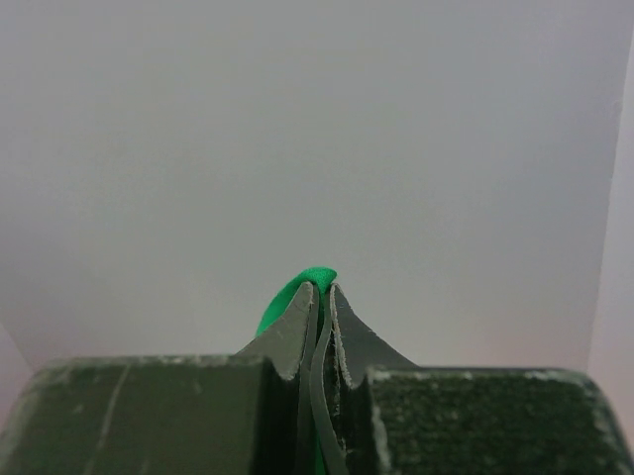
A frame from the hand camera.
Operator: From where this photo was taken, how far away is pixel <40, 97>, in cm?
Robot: 60.8 centimeters
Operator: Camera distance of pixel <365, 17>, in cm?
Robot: 51.4 centimeters
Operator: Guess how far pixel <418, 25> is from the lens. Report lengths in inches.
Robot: 20.2 inches
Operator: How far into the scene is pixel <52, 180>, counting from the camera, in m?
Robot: 0.674 meters
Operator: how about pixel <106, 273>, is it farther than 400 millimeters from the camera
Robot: Yes
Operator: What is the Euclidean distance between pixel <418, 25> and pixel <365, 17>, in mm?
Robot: 72 millimeters
